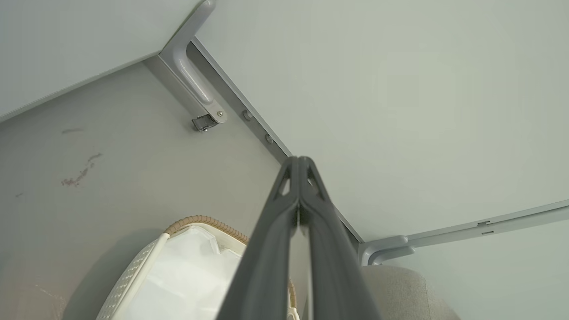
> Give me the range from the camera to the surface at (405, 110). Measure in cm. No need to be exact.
Around 58 cm
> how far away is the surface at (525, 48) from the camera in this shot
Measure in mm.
Around 432 mm
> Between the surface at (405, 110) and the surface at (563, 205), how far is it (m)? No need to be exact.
Around 0.55 m
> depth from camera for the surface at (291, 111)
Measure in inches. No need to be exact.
Around 26 in
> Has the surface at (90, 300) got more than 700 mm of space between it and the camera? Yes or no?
No
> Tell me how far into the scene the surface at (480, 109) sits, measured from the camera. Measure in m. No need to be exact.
Around 0.53 m
